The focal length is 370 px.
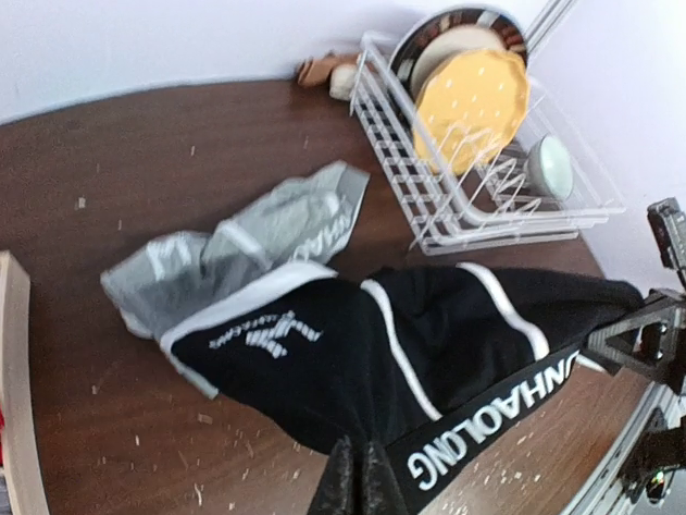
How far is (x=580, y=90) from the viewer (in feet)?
1.897

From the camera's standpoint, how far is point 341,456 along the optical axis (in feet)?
0.264

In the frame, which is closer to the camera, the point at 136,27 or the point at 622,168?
the point at 136,27

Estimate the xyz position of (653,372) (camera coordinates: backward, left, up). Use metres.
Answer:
(-0.208, -0.248, -0.090)

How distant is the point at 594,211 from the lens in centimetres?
45.2

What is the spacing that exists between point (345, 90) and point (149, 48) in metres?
0.279

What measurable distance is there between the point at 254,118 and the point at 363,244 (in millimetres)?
218

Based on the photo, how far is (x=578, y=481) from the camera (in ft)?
1.108

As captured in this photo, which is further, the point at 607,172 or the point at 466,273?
the point at 607,172

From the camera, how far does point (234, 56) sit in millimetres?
438

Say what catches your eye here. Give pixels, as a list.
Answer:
- black cloth (431, 346)

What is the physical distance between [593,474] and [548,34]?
2.617 ft

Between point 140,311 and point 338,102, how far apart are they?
15.87 inches

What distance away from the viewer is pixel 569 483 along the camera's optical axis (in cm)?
33.3

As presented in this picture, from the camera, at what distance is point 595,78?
0.543 metres

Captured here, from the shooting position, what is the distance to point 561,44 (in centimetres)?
57.6

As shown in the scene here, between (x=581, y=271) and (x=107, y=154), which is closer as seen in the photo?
(x=107, y=154)

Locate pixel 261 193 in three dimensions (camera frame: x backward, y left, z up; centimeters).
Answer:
(-38.7, 8.9, 7.0)
